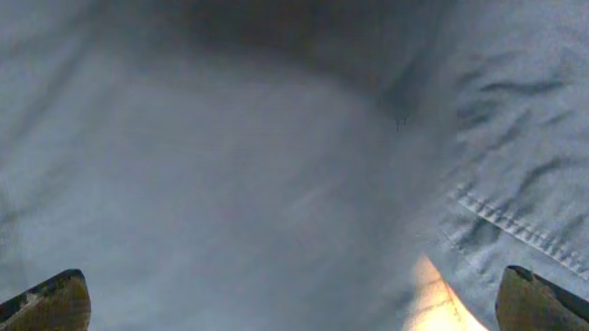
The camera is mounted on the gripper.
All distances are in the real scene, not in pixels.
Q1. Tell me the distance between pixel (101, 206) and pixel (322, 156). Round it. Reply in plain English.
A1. approx 5 in

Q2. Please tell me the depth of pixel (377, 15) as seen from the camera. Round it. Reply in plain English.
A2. The camera is 8 in from pixel (377, 15).

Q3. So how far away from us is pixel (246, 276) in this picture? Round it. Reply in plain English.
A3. 10 in, roughly.

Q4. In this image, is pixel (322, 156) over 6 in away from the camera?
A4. Yes.

